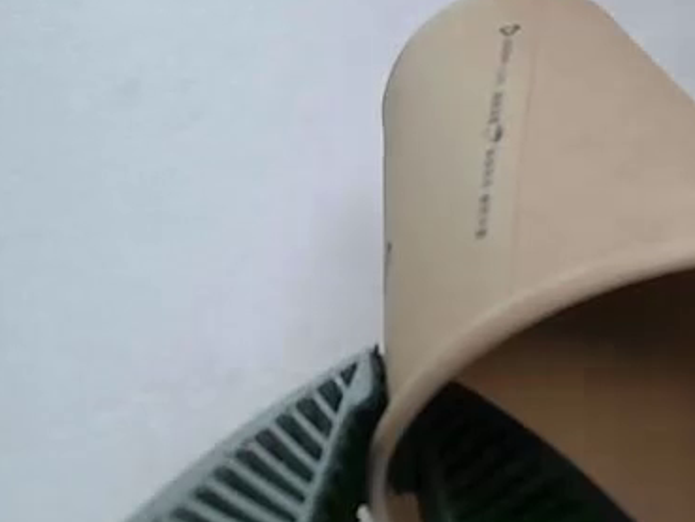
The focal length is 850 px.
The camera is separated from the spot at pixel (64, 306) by 12.2 inches.
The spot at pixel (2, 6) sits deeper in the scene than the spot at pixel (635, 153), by 13.3 inches.
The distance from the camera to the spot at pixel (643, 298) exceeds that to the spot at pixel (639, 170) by 1.8 inches.
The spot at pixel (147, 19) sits 15.1 inches from the camera.
